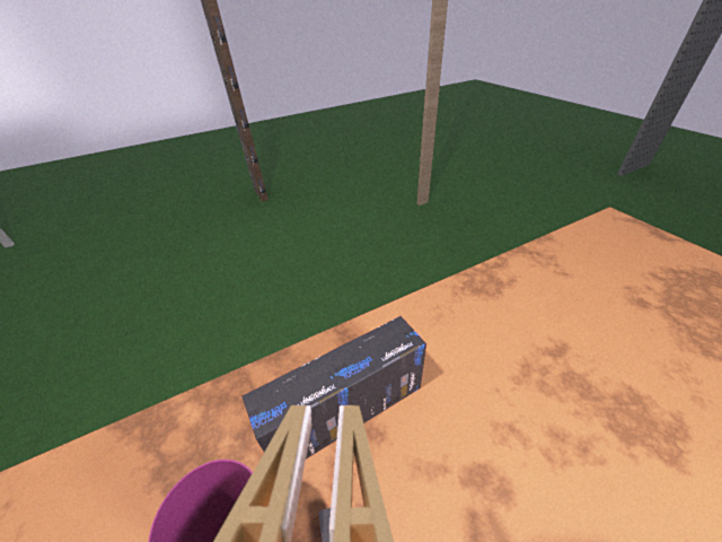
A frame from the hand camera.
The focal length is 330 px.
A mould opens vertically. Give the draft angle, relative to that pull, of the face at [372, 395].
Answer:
0°.
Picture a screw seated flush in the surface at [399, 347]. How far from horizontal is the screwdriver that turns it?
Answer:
90°.
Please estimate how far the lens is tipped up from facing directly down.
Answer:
49°.
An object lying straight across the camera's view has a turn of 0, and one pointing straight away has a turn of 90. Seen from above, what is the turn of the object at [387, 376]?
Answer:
31°.
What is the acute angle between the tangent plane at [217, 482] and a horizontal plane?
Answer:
87°.
